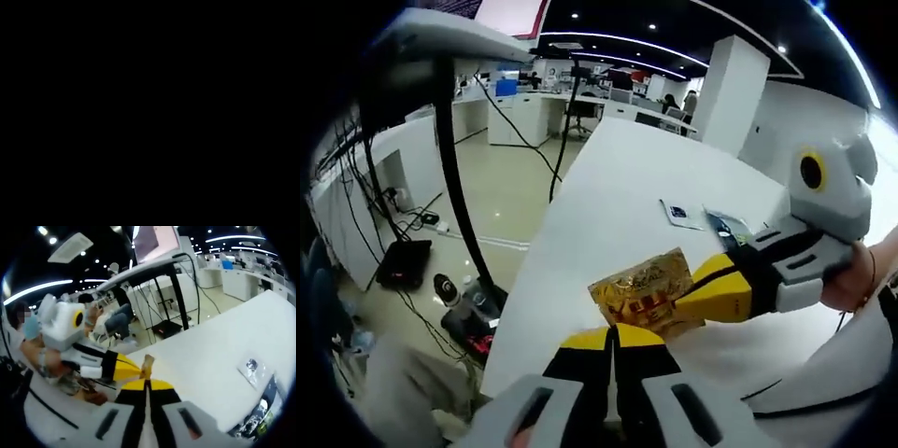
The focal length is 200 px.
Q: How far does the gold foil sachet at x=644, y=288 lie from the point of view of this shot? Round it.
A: around 11 cm
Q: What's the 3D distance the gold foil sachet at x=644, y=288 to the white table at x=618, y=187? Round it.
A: around 20 cm
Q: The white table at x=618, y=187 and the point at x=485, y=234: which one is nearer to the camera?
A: the white table at x=618, y=187
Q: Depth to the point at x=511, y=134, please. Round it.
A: around 209 cm
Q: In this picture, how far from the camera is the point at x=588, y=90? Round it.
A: around 271 cm
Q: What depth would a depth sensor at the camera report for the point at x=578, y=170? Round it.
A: around 31 cm
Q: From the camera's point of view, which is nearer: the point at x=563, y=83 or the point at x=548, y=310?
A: the point at x=548, y=310
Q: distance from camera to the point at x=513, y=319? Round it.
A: around 12 cm
